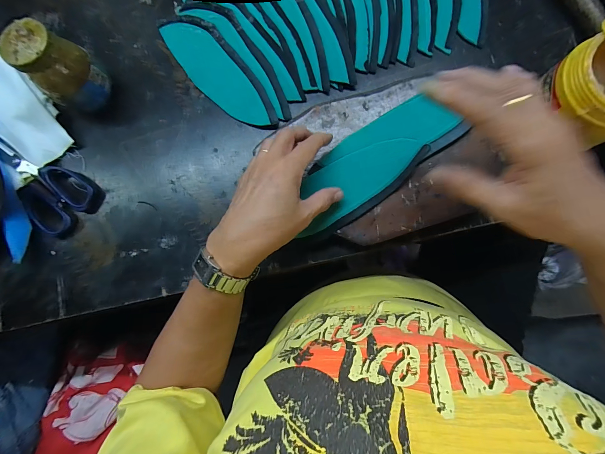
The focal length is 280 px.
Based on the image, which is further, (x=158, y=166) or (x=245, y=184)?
(x=158, y=166)

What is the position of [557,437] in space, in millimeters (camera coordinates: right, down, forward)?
(137, 113, 151)

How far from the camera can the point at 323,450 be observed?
0.523 ft

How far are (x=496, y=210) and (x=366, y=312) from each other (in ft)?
0.479

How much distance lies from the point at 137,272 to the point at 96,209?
10.0 centimetres

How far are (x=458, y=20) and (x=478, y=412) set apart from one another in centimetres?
42.2

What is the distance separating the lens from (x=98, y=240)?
35.5 centimetres

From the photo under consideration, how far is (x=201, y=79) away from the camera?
36.8cm

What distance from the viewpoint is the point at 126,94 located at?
0.378 m

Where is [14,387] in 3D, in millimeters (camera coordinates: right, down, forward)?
(-522, 290, 509)

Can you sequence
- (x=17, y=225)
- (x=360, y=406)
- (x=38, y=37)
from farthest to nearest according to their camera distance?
(x=17, y=225), (x=38, y=37), (x=360, y=406)

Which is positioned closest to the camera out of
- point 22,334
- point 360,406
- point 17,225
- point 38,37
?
point 360,406

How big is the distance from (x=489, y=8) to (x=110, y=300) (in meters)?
0.605

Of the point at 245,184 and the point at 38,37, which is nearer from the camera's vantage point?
the point at 245,184

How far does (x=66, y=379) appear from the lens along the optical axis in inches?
20.94

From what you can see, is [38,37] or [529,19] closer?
[38,37]

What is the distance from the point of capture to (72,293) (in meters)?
0.353

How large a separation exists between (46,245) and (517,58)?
637mm

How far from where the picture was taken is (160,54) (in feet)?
1.236

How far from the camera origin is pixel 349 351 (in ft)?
0.720

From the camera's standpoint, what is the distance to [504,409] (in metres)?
0.168

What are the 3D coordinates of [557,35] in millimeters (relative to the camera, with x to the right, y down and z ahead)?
(312, -234, 342)

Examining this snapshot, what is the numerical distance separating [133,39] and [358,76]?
31.3 cm
